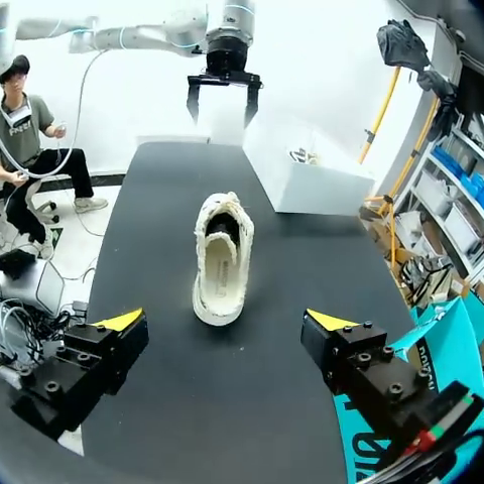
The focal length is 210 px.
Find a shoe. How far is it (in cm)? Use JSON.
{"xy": [224, 257], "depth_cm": 31.9}
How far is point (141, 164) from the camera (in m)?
0.57
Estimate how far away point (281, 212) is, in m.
0.52
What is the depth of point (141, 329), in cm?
10.2
